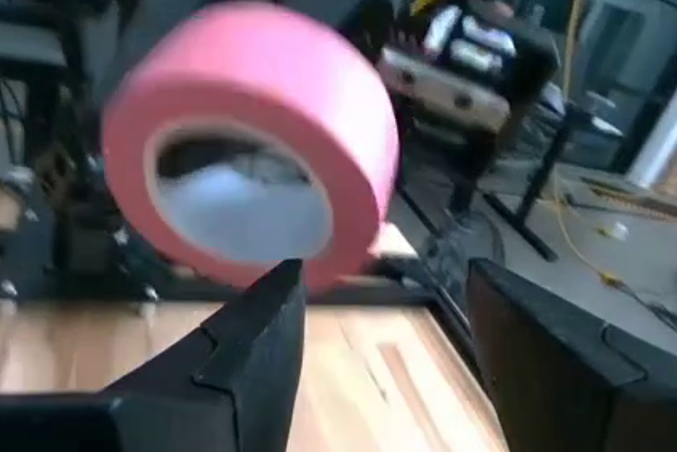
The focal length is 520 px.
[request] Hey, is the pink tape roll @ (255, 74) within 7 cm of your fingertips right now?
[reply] yes
